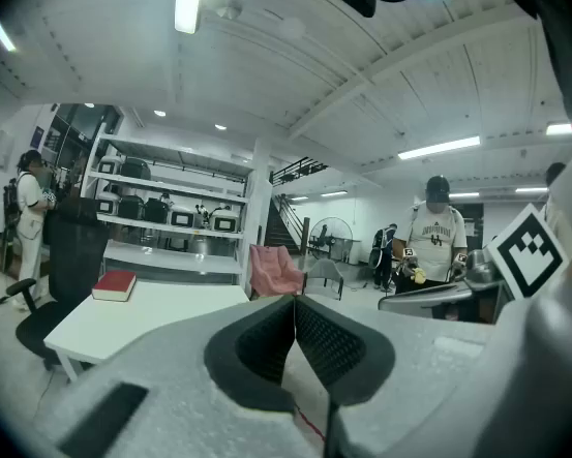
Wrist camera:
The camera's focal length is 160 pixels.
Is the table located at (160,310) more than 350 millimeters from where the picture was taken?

Yes

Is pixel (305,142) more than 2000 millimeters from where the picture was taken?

Yes

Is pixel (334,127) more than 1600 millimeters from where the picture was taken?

Yes

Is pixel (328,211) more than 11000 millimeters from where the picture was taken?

No

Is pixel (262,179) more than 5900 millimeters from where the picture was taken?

No

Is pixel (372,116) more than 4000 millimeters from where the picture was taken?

No

